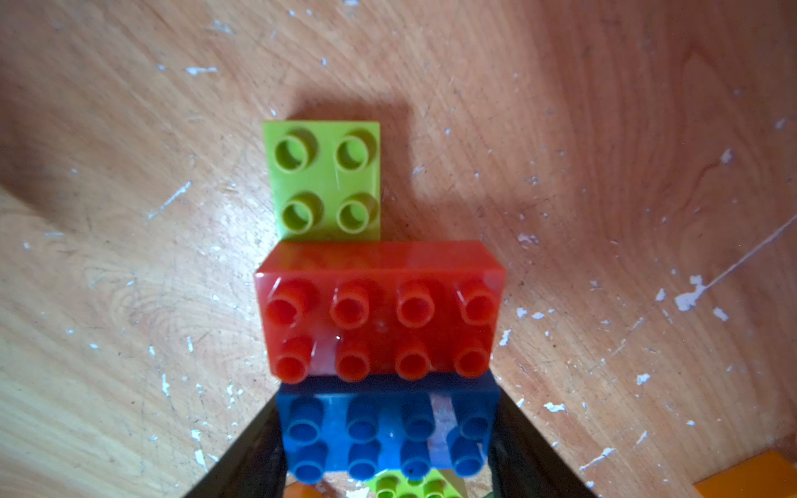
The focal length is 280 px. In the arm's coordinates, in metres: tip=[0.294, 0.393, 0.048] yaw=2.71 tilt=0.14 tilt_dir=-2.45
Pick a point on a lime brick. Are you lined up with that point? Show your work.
Lime brick: at (322, 156)
Where the gripper would land: (388, 339)
Gap right in the picture ~ -0.020 m
Gap up in the picture ~ 0.074 m
Picture right, in the arm's axes = (cos(yaw), sin(yaw)) = (cos(2.71), sin(2.71)) = (-0.908, 0.418)
Picture up, in the arm's axes = (-sin(yaw), cos(yaw)) = (-0.418, -0.908)
Move = gap right * picture right + gap up * picture up = -0.020 * (-0.908, 0.418) + 0.074 * (-0.418, -0.908) = (-0.013, -0.076) m
Goal = tip + move = (0.294, 0.393) + (-0.013, -0.076) = (0.281, 0.317) m
Length of the move = sqrt((-0.013)**2 + (-0.076)**2) = 0.077 m
Lined up (within 0.02 m)? 0.077 >= 0.02, so no
